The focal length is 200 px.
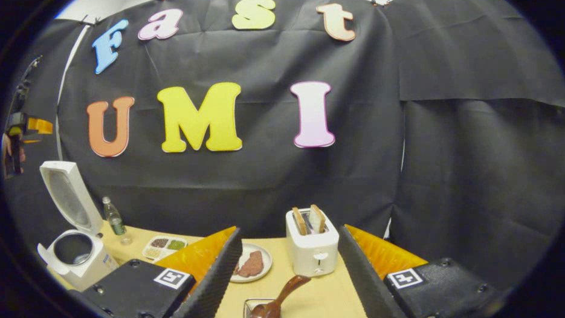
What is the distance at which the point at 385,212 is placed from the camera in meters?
0.894

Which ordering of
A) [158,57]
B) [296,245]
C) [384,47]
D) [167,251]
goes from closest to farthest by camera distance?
[296,245], [167,251], [158,57], [384,47]

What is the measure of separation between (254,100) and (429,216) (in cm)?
95.1

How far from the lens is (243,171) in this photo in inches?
31.10

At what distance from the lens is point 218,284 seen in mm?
81

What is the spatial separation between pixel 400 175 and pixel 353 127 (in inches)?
14.57

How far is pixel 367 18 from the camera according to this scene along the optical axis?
736 mm

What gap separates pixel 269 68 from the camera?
73.7cm

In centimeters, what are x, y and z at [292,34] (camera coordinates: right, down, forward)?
(4.0, -64.4, 72.1)

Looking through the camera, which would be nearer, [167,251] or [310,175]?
[167,251]

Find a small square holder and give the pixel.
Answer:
[263, 317]

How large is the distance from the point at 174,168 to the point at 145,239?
1.238ft

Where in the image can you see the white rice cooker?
[74, 251]

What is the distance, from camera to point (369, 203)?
0.878 m

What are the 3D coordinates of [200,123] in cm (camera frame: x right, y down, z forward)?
(-33.2, -16.1, 73.1)

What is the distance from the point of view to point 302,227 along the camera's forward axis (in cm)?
50.1

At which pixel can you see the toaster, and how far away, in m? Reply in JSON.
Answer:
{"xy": [313, 248], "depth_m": 0.434}

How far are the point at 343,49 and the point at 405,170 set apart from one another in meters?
0.724

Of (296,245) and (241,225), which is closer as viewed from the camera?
(296,245)

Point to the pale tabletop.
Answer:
(321, 314)

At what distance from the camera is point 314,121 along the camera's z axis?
797mm
